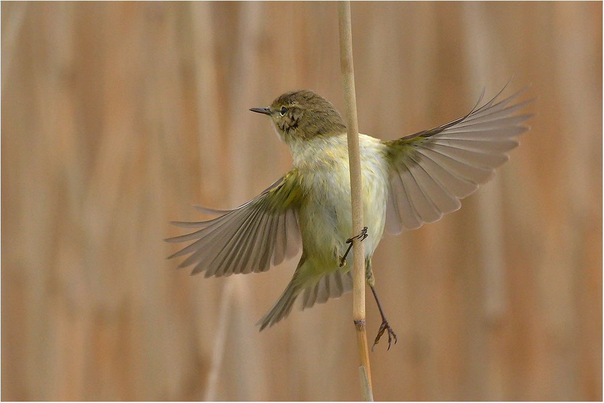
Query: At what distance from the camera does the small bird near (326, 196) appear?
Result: ~253 mm
